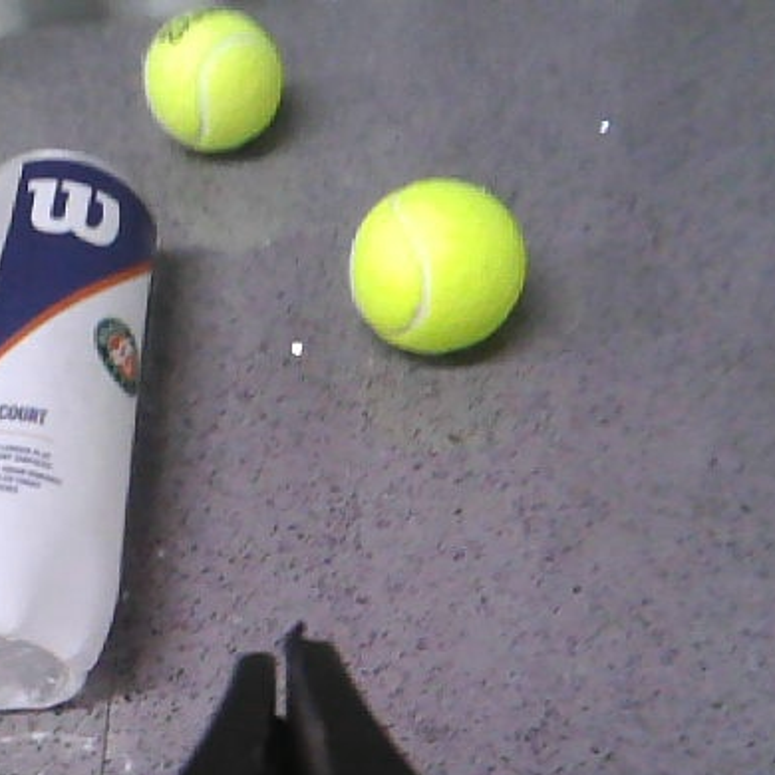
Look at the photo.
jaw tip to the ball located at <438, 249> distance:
25.6 cm.
